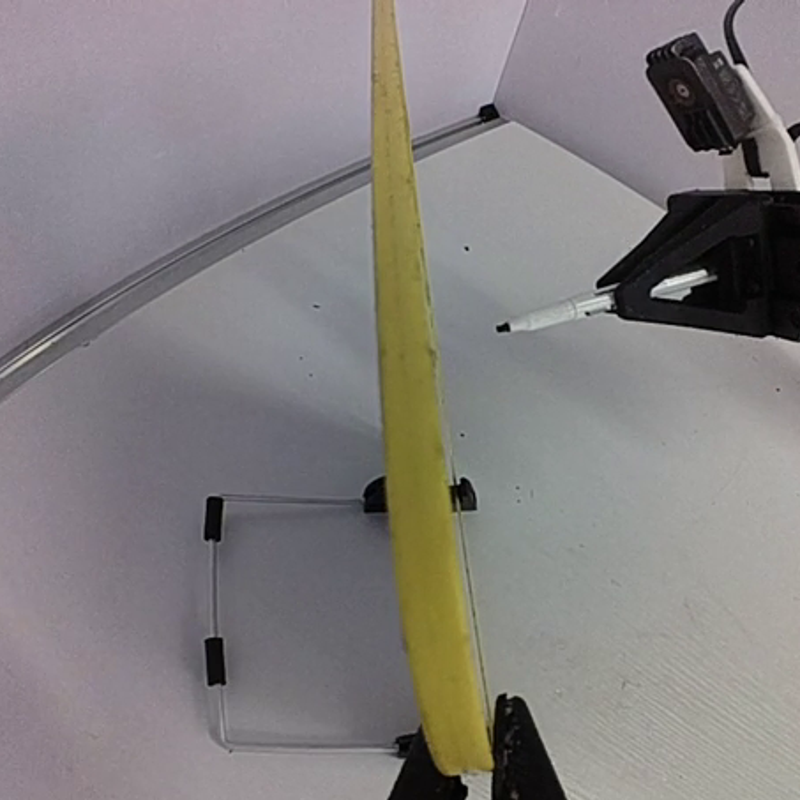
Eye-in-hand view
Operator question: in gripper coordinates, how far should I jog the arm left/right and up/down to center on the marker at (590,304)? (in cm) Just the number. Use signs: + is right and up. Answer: [4.3, 2.3]
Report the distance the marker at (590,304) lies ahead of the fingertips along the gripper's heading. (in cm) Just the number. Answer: 17.7
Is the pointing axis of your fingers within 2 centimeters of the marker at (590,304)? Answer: no
